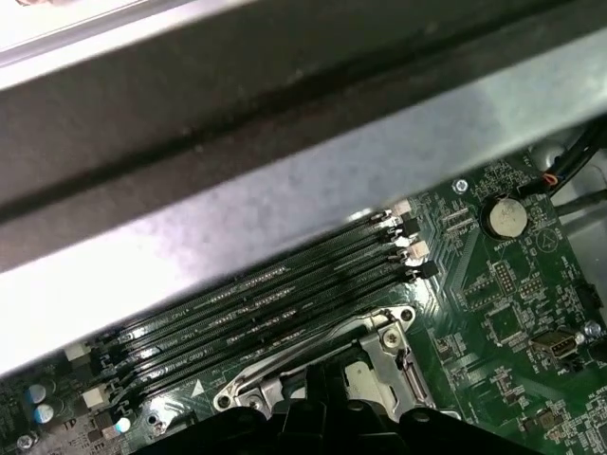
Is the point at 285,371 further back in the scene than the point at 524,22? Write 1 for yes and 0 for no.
1

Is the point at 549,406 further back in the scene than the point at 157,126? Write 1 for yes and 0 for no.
1

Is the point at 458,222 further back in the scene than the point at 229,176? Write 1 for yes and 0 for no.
1

